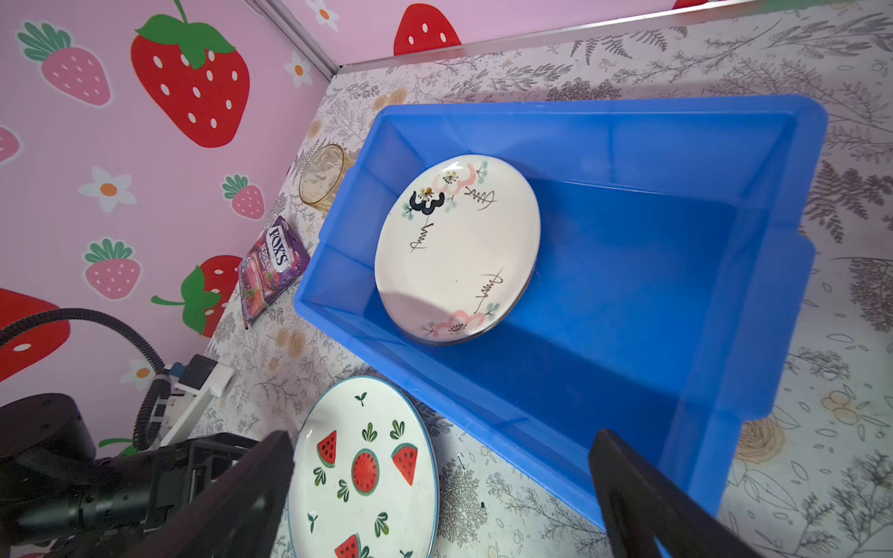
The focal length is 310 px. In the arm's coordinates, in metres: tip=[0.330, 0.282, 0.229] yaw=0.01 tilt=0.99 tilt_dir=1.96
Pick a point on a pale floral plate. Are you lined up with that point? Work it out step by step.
Pale floral plate: pixel (457, 249)
Going straight down, the gripper lands at: (560, 431)
Gap right in the image ≈ -0.077 m
Gap up in the image ≈ 0.169 m
Image right, in the arm's axes = (cos(yaw), sin(yaw)) = (cos(0.01), sin(0.01)) = (1.000, 0.010)
Image up, in the arm's axes = (-sin(yaw), cos(yaw)) = (-0.010, 1.000)
Move = gap right * image right + gap up * image up = -0.077 * (1.000, 0.010) + 0.169 * (-0.010, 1.000) = (-0.079, 0.168) m
Target = tip + move = (0.330, 0.282) + (-0.079, 0.168) = (0.251, 0.450) m
Length of the move = sqrt((-0.079)^2 + 0.168^2) = 0.186 m
Lined up (within 0.02 m)? 0.186 >= 0.02, so no
